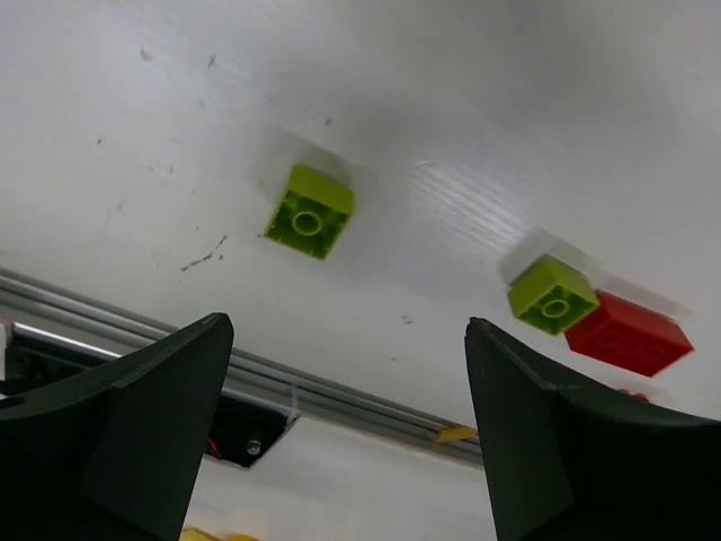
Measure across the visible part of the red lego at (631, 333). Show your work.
Real span: about 3.7 cm
Edges: (619, 365), (642, 307)
Apparent span = sqrt((642 - 619)^2 + (365 - 307)^2) = 62 px
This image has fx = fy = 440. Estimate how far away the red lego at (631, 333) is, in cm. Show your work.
Distance from the camera = focal length * real span / apparent span = 440 * 3.7 / 62 = 26.3 cm
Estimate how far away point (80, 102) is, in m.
0.19
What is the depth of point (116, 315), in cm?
28.1
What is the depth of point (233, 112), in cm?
19.0
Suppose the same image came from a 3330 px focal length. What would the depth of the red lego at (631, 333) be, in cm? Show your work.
Distance from the camera = focal length * real span / apparent span = 3330 * 3.7 / 62 = 198.7 cm
